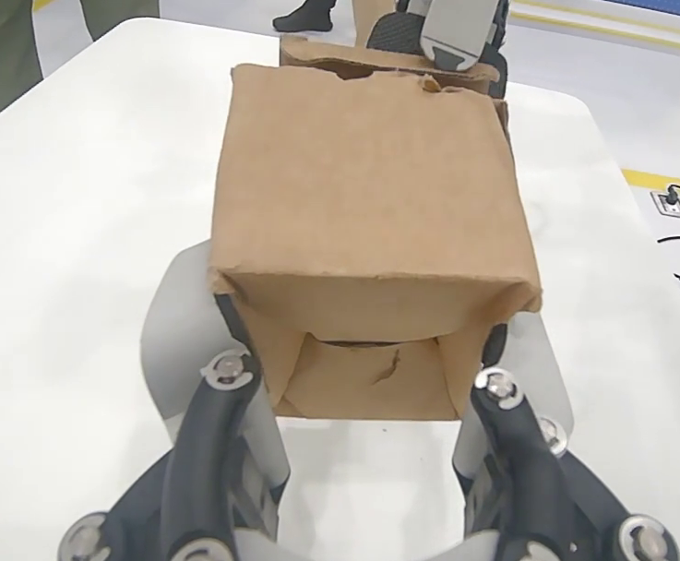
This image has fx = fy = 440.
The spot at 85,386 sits 24.0 centimeters from the camera.
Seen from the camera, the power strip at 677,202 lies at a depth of 147.0 centimeters.
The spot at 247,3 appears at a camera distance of 237.3 centimeters.
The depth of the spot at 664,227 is 138.3 centimeters.
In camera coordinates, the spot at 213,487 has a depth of 7.2 centimeters.
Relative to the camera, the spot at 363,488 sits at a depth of 21.5 centimeters.
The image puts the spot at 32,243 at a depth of 30.3 centimeters.
